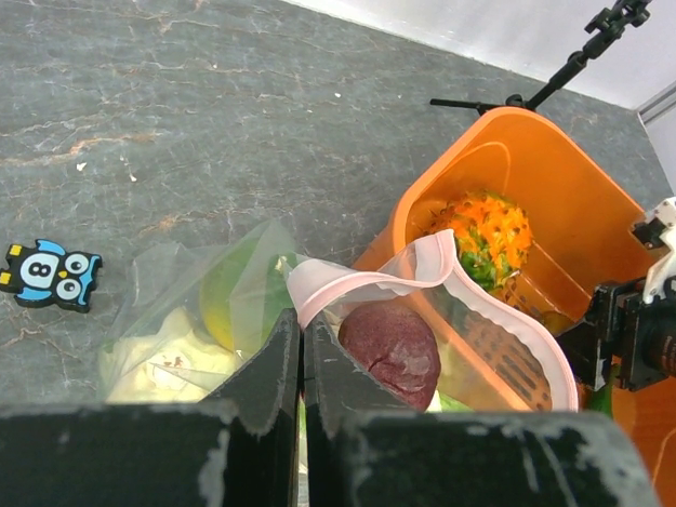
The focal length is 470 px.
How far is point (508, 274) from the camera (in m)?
0.438
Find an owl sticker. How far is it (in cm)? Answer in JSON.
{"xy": [48, 276], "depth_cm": 37.2}
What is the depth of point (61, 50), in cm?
48.1
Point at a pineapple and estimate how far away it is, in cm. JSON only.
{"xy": [488, 222], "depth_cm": 43.4}
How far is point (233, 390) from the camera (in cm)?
8.6
